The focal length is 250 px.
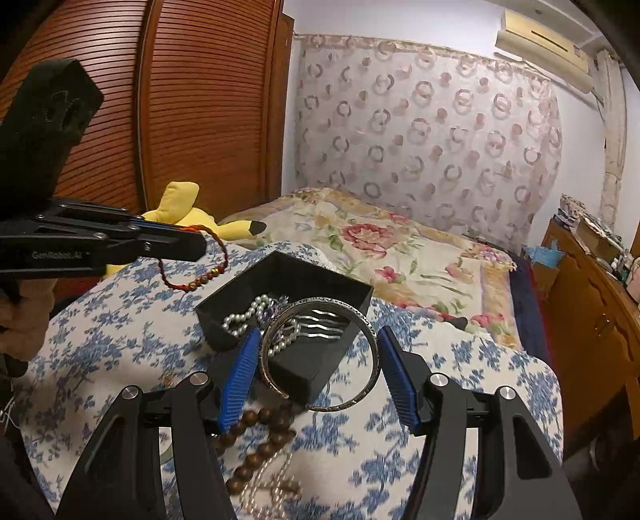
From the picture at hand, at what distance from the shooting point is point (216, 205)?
1.070 metres

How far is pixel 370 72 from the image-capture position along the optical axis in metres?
1.491

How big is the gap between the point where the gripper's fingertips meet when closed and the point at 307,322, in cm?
14.7

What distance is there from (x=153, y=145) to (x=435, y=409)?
0.993 metres

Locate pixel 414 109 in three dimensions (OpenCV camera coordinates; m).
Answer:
(0.741, -1.247, 1.515)

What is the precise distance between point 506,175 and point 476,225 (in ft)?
1.670

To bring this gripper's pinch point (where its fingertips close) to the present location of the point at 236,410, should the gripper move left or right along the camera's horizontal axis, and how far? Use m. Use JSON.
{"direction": "left", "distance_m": 0.031}

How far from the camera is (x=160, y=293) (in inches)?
11.59

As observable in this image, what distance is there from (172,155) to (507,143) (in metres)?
2.112

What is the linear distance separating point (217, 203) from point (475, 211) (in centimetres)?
183.9

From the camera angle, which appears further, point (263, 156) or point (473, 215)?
point (473, 215)

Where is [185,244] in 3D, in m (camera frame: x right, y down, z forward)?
(-0.077, -0.015, 0.127)

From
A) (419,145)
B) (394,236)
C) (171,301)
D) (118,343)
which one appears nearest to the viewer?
(118,343)

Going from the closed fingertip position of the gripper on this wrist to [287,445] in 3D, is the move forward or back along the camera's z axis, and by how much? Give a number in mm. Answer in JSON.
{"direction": "forward", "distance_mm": 32}

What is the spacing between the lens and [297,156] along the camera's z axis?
216.4 centimetres

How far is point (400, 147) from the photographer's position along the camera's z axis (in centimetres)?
171.9

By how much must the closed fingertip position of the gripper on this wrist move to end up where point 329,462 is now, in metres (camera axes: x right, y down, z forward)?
(0.008, 0.116, 0.021)

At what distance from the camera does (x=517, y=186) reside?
1.366m

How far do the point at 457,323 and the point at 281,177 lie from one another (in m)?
2.089

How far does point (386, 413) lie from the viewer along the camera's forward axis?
0.189 meters

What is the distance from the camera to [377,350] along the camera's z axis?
11.1 centimetres

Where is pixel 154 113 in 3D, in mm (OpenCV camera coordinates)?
(-579, -553, 590)

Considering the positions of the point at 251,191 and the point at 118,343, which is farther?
the point at 251,191

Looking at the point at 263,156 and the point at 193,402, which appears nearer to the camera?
the point at 193,402

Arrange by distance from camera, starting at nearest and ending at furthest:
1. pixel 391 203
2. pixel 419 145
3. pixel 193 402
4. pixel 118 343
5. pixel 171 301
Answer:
pixel 193 402, pixel 118 343, pixel 171 301, pixel 419 145, pixel 391 203

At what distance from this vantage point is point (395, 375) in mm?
87

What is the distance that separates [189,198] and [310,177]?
5.719 feet
